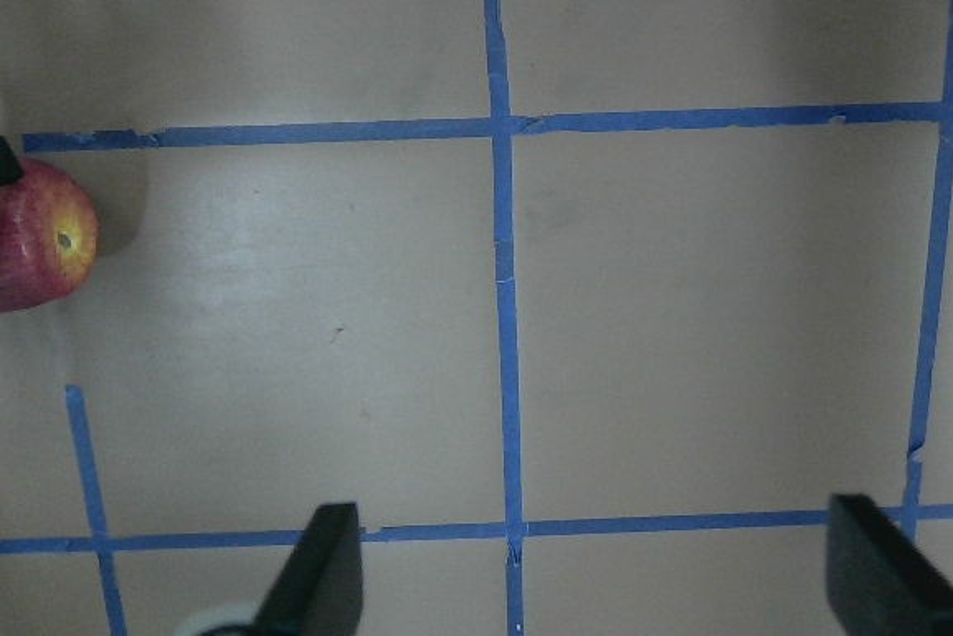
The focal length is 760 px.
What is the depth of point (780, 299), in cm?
42.3
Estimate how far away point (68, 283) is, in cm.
37.0
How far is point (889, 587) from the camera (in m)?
0.119
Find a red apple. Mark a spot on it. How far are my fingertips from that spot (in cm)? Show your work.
Where the fingertips would meet: pixel (590, 521), depth ≈ 16.0 cm
Red apple: pixel (50, 223), depth ≈ 35.7 cm
Forward = object depth − fingertip depth = 35.7 − 16.0 = 19.7 cm
Right of the fingertips ≈ -24.0 cm
Down from the fingertips ≈ -6.5 cm
Distance = √(forward² + right² + down²) = √(19.7² + (-24.0)² + (-6.5)²) = 31.7 cm
